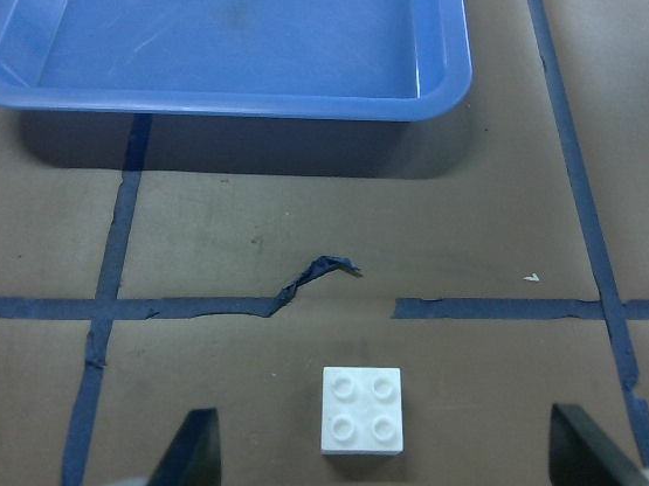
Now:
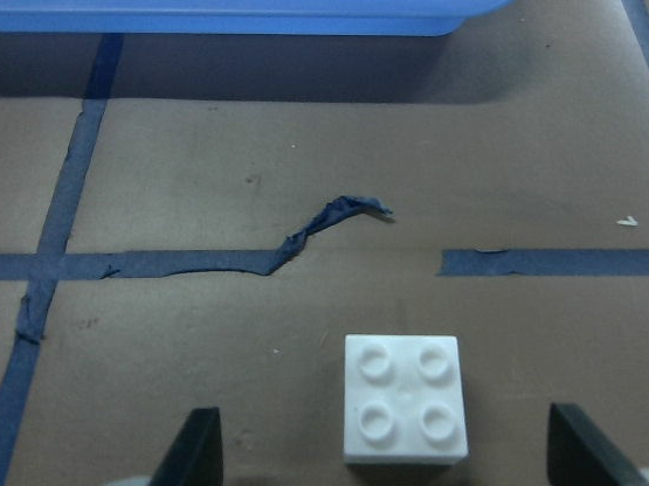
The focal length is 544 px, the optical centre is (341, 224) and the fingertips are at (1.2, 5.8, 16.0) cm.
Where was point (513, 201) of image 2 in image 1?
[450, 260]
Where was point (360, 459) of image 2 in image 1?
[332, 452]
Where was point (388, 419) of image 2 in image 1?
[350, 426]
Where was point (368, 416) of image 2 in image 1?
[338, 424]
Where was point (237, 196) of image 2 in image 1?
[245, 254]
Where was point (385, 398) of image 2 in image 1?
[349, 412]
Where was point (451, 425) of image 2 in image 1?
[393, 431]
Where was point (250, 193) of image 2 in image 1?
[255, 252]
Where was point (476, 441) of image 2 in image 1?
[413, 438]
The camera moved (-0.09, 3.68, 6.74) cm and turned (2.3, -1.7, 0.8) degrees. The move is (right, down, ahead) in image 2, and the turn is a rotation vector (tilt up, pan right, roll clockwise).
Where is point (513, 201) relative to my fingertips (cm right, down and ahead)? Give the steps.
Match in image 1: (450, 260)
Lens distortion: small
Corrected for the turn = (450, 260) rotated by (-2.3, 1.7, -0.8) degrees = (468, 281)
Parallax in y = 281 - 201 = 80 px
Pixels from centre = 281 - 224 = 57 px
Depth = (focal length * move down - pixels from centre * move ahead) / parallax = (544 * 3.68 - 57 * 6.74) / 80 = (2001.92 - 384.18) / 80 = 1617.74 / 80 = 20.2 cm
Right of the camera = (x - centre x) * depth / focal length = (513 - 341) * 20.2 / 544 = 6.4 cm
Down from the camera = (y - centre y) * depth / focal length = (201 - 224) * 20.2 / 544 = -0.9 cm
Offset = (right, down, depth) - fingertips = (6.4, -0.9, 20.2) - (1.2, 5.8, 16.0) = (5.2, -6.7, 4.2) cm
Between the fingers? no
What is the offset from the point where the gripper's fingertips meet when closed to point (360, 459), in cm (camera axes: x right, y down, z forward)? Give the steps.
Match in image 1: (332, 452)
Lens distortion: small
Corrected for the turn = (332, 452) rotated by (-2.3, 1.7, -0.8) degrees = (352, 478)
Parallax in y = 478 - 459 = 19 px
Pixels from centre = 478 - 224 = 254 px
Depth = (focal length * move down - pixels from centre * move ahead) / parallax = (544 * 3.68 - 254 * 6.74) / 19 = (2001.92 - 1711.96) / 19 = 289.96 / 19 = 15.3 cm
Right of the camera = (x - centre x) * depth / focal length = (360 - 341) * 15.3 / 544 = 0.5 cm
Down from the camera = (y - centre y) * depth / focal length = (459 - 224) * 15.3 / 544 = 6.6 cm
Offset = (right, down, depth) - fingertips = (0.5, 6.6, 15.3) - (1.2, 5.8, 16.0) = (-0.7, 0.8, -0.7) cm
Between the fingers? yes
